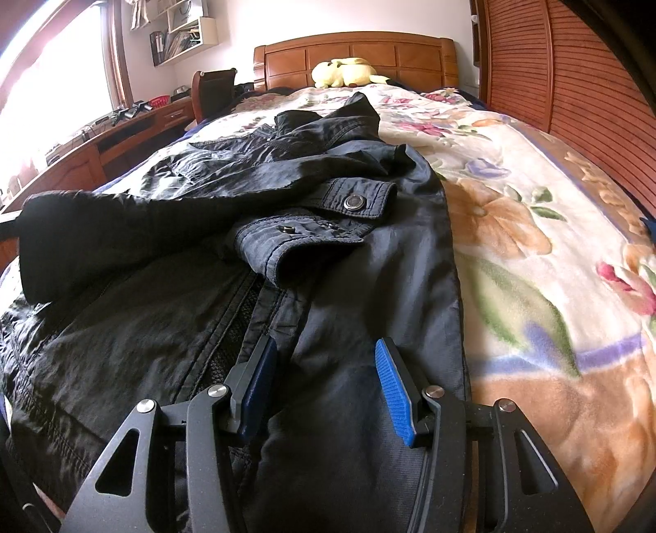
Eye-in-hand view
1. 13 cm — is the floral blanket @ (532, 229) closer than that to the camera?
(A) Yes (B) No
B
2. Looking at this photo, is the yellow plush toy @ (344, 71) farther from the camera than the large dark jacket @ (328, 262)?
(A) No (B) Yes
B
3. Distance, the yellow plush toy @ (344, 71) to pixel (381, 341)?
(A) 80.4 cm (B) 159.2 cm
B
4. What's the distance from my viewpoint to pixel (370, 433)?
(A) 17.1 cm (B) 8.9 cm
B
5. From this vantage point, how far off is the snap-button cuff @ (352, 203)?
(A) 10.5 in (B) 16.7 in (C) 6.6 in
C
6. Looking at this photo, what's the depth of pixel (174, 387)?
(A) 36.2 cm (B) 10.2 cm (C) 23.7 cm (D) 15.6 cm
B
